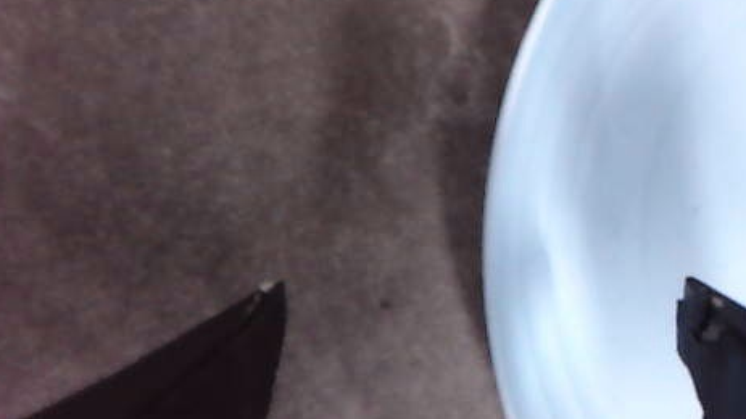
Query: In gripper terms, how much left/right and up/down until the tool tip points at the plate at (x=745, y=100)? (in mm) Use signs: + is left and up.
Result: [-58, 26]
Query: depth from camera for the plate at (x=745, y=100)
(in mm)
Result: 163
